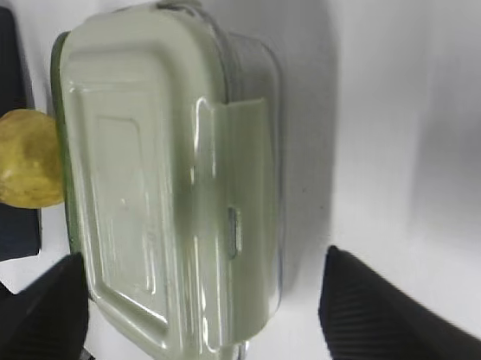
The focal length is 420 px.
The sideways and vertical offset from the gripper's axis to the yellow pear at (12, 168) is 4.9 in left and 1.2 in down.
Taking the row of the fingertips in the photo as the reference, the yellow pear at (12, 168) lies above it.
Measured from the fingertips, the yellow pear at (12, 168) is 8.3 in away.
